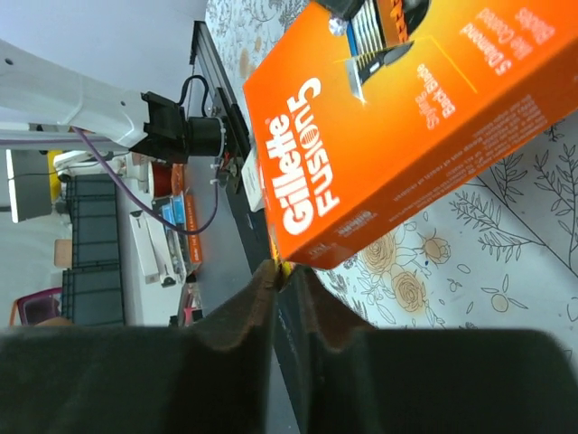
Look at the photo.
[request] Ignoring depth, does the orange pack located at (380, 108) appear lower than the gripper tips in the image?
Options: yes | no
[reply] no
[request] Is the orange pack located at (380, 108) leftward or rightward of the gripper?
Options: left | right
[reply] right
